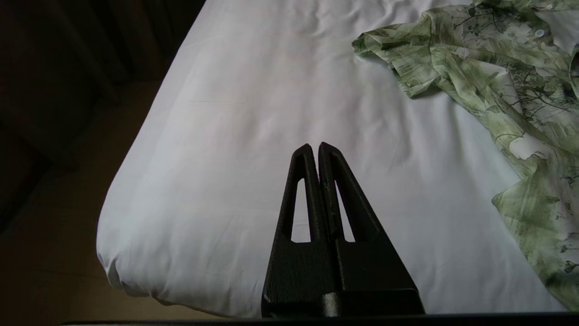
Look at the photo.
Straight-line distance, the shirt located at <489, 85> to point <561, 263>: 234 mm.
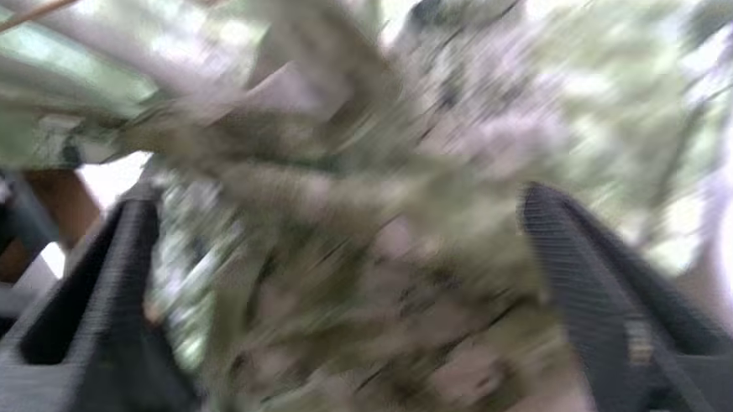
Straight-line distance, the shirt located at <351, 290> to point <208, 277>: 145 mm.
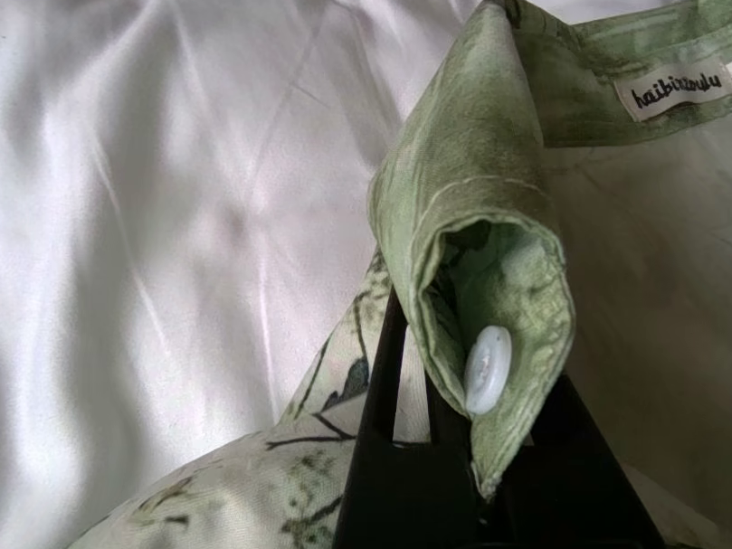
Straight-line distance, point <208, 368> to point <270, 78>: 95 mm.
